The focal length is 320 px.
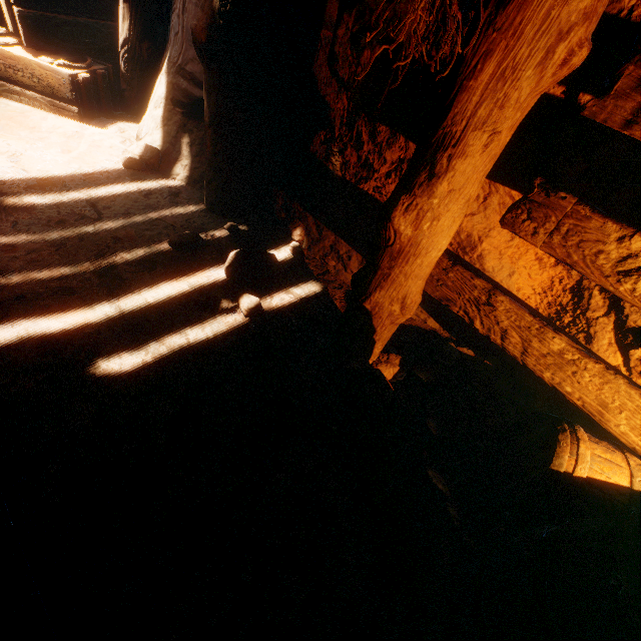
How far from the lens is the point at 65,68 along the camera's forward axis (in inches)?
125

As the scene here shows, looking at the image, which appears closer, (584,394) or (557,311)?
(584,394)

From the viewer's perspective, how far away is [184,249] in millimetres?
2557

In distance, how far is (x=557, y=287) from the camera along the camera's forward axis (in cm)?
205

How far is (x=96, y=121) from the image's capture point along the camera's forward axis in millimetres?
3467

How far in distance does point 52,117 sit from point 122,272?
2419mm

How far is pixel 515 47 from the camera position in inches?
41.4

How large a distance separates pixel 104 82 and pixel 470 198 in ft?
13.7

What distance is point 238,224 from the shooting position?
3053 millimetres

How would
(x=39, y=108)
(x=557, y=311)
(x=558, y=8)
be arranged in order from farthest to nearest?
(x=39, y=108) → (x=557, y=311) → (x=558, y=8)

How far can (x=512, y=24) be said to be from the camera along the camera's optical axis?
3.33 feet

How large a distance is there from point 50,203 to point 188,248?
3.71ft

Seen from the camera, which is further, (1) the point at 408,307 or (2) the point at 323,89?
(2) the point at 323,89

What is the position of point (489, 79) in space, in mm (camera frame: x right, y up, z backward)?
(593, 846, -1126)

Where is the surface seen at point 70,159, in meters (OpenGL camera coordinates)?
(-2.31, 1.49, -2.96)

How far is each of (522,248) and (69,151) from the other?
3.95 metres

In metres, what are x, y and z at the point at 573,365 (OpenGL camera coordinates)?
(1.23, -0.22, -1.55)

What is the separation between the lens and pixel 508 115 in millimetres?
1201

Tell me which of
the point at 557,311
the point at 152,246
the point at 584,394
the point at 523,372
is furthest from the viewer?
the point at 152,246

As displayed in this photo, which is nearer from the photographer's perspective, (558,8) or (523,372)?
(558,8)

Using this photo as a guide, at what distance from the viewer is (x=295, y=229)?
3.06 m

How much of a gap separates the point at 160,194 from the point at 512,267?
119 inches

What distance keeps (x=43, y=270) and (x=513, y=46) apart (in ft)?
9.04
